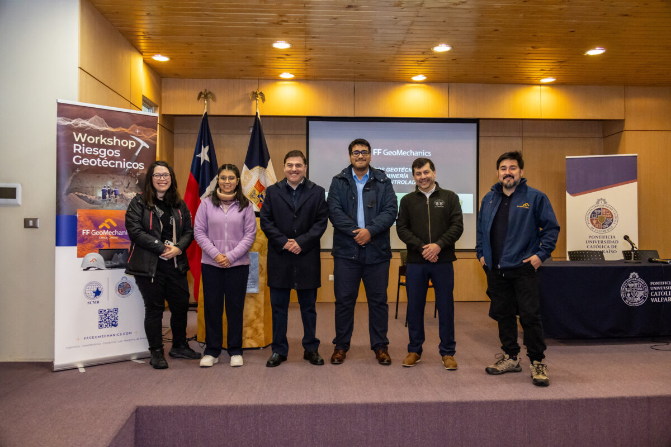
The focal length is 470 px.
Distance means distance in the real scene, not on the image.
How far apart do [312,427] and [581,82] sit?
20.1 ft

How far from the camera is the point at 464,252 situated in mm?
6797

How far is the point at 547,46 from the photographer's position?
200 inches

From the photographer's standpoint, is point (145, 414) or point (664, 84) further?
point (664, 84)

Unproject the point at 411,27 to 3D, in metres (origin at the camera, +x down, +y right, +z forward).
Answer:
(-1.94, 0.75, 4.60)

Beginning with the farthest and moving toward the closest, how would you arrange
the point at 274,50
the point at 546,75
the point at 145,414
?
1. the point at 546,75
2. the point at 274,50
3. the point at 145,414

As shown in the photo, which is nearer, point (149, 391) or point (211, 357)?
point (149, 391)

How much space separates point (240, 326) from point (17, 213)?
1.97 m

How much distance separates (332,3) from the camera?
4027mm

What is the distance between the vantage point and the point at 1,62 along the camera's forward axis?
365cm

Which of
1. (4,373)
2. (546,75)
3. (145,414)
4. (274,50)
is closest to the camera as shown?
(145,414)

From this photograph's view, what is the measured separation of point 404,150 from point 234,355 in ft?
13.9

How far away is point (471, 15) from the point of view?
430 centimetres

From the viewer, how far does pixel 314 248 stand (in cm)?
350

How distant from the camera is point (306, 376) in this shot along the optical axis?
322 centimetres

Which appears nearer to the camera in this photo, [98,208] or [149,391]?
[149,391]

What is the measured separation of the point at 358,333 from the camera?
4.61 m

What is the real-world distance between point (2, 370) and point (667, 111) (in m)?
8.37

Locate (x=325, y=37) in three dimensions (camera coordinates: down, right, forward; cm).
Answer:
(-193, -10, 482)

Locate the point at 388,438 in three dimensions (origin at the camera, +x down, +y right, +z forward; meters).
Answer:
(1.24, 0.31, 2.68)

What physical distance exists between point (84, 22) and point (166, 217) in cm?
186

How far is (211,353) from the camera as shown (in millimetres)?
3523

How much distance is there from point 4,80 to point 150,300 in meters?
2.09
